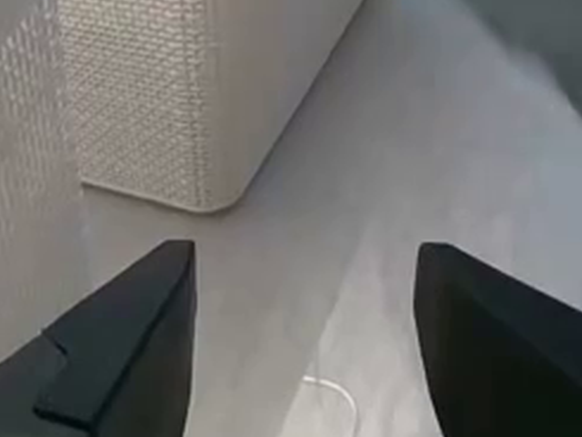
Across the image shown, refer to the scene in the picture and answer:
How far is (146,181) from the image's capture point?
41.0 cm

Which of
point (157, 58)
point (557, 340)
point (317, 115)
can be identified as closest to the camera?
point (557, 340)

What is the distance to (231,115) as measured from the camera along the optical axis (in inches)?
14.87

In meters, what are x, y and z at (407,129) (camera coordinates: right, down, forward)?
(0.070, -0.056, 0.482)

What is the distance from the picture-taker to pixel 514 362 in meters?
0.078

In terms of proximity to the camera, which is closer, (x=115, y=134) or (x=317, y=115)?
(x=115, y=134)

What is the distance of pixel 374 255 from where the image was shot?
406mm

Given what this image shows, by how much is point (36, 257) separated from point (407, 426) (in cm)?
18.7

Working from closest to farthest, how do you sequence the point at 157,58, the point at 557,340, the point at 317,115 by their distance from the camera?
the point at 557,340
the point at 157,58
the point at 317,115

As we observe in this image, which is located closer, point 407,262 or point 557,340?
point 557,340

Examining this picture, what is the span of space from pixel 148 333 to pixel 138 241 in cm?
34.3

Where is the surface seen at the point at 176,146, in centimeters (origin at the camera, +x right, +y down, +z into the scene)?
(-5.8, -3.7, 38.1)

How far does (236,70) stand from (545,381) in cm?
30.8

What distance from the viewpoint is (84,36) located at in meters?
0.346

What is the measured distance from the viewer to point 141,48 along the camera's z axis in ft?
1.116

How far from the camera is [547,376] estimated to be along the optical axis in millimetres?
72

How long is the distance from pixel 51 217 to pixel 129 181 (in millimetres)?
195

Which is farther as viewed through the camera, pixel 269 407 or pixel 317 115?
pixel 317 115

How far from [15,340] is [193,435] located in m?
0.138

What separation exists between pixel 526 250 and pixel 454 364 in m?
0.332

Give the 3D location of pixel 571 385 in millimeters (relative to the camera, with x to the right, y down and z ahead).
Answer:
(23, 14, 68)

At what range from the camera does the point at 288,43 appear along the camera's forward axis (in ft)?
1.410

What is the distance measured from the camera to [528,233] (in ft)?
1.371
